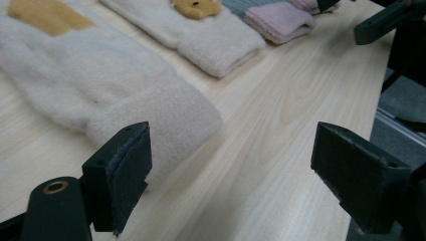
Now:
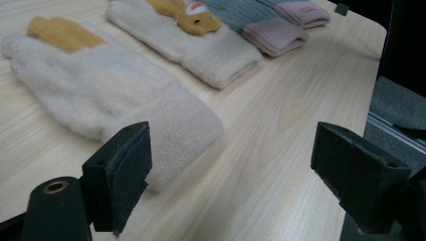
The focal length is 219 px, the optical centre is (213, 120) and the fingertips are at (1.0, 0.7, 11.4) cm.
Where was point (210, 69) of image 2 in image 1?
[209, 56]
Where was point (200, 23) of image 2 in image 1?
[199, 6]
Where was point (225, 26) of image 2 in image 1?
[226, 10]
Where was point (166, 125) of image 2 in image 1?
[158, 117]
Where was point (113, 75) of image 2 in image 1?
[100, 61]
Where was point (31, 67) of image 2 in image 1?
[9, 51]
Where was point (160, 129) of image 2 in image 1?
[151, 122]
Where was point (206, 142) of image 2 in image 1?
[202, 136]
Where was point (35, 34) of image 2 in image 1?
[16, 14]
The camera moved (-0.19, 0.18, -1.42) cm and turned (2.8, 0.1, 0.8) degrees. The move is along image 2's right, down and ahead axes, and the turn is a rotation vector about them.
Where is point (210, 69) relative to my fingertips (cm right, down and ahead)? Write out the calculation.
Match in image 1: (209, 56)
Lens distortion: small
Without the rotation = (209, 56) rotated by (-2.8, -0.1, -0.8) degrees = (208, 68)
Disparity in x = 208 - 210 = -2 px, too small to triangulate
Depth by eye ≈ 20.8 cm
Right of the camera = (x - centre x) · depth / focal length = (210 - 213) · 20.8 / 219 = -0.3 cm
Down from the camera = (y - centre y) · depth / focal length = (69 - 120) · 20.8 / 219 = -4.8 cm
Offset = (right, down, depth) - fingertips = (-0.3, -4.8, 20.8) - (1.0, 0.7, 11.4) = (-1.3, -5.5, 9.4) cm
Between the fingers? no
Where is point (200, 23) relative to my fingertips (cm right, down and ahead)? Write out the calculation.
Match in image 1: (199, 6)
Lens distortion: small
Without the rotation = (199, 6) rotated by (-2.8, -0.1, -0.8) degrees = (197, 19)
Disparity in y = 19 - 23 = -4 px, too small to triangulate
Depth by eye ≈ 23.7 cm
Right of the camera = (x - centre x) · depth / focal length = (200 - 213) · 23.7 / 219 = -1.4 cm
Down from the camera = (y - centre y) · depth / focal length = (23 - 120) · 23.7 / 219 = -10.5 cm
Offset = (right, down, depth) - fingertips = (-1.4, -10.5, 23.7) - (1.0, 0.7, 11.4) = (-2.4, -11.2, 12.3) cm
Between the fingers? no
